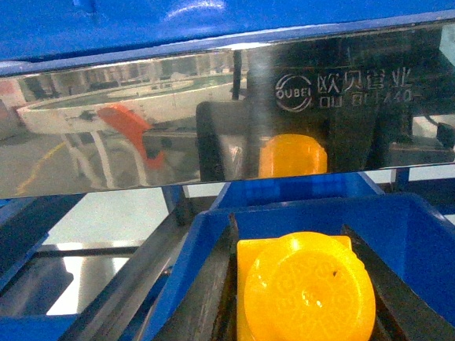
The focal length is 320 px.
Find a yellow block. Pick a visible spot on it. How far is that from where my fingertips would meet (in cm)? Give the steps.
Where the fingertips would meet: pixel (286, 239), depth ≈ 10.0 cm
Yellow block: pixel (306, 291), depth ≈ 6.6 cm
Forward = object depth − fingertip depth = 6.6 − 10.0 = -3.4 cm
Right of the fingertips ≈ 0.1 cm
Down from the fingertips ≈ 0.3 cm
Total distance = √(forward² + right² + down²) = √((-3.4)² + 0.1² + 0.3²) = 3.4 cm
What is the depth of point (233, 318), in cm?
7.8
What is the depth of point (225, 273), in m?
0.071
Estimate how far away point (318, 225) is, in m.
0.531
